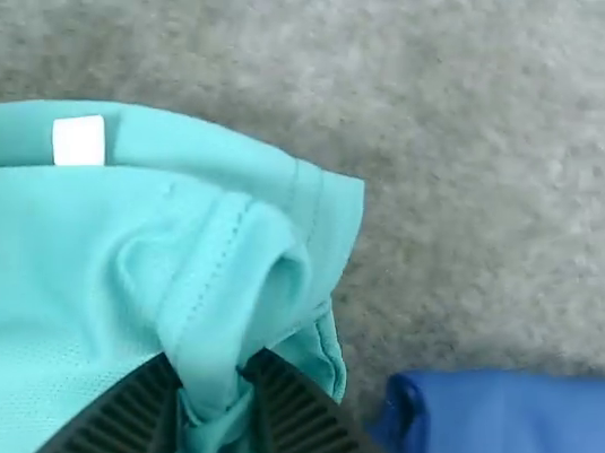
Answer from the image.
How wide must the gripper open to fit around the small white tag, in inches?
Answer: 0.5 inches
